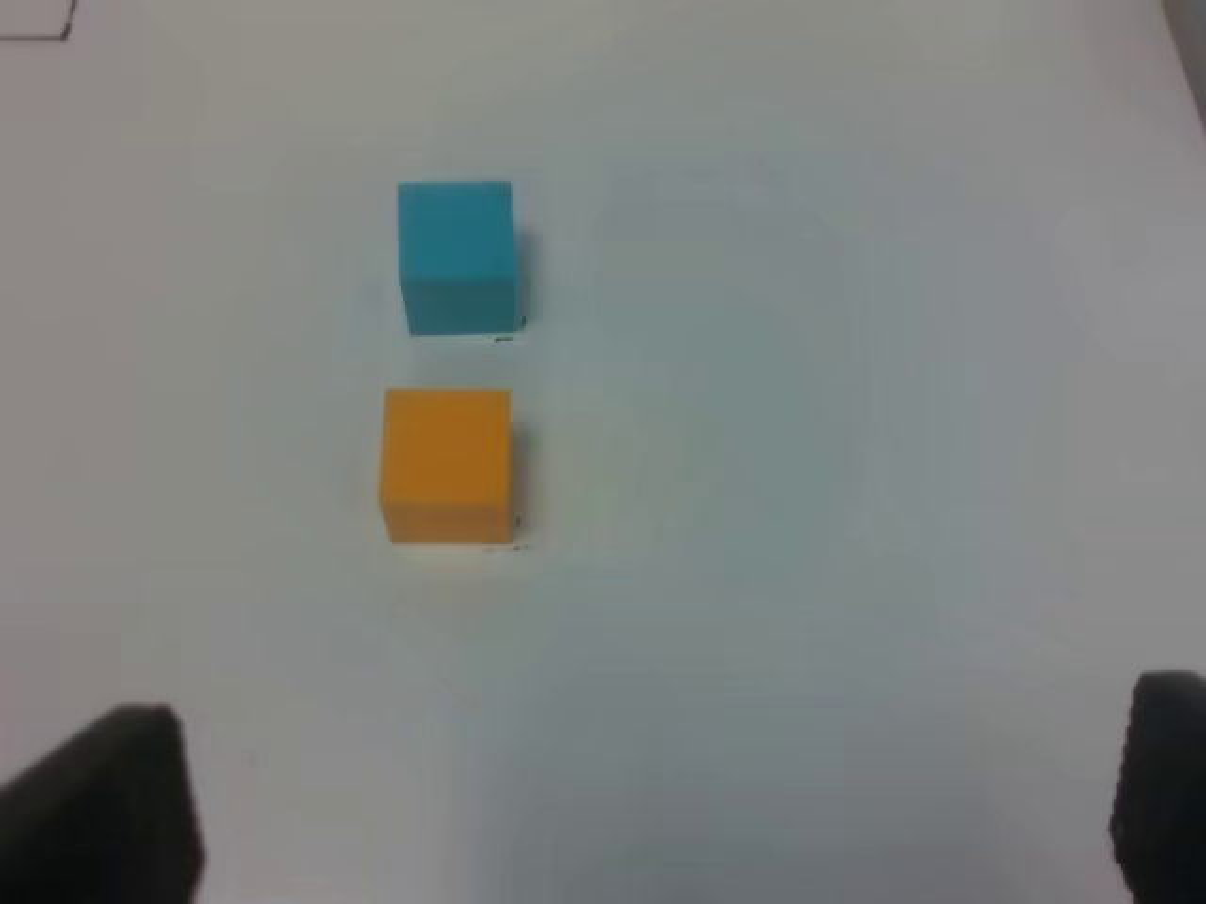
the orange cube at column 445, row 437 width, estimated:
40 mm
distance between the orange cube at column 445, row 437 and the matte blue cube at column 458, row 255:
72 mm
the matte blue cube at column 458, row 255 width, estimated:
39 mm
